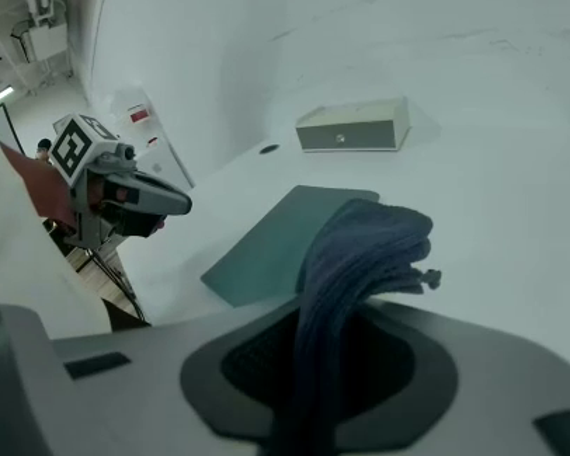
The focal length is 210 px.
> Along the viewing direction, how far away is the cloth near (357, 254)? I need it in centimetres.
about 8.9 cm
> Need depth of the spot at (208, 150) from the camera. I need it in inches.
about 41.0 in
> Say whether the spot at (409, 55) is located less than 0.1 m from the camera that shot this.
no
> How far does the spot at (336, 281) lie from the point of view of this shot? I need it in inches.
about 3.4 in
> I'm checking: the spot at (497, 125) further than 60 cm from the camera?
no
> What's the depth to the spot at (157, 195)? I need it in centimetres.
about 23.9 cm
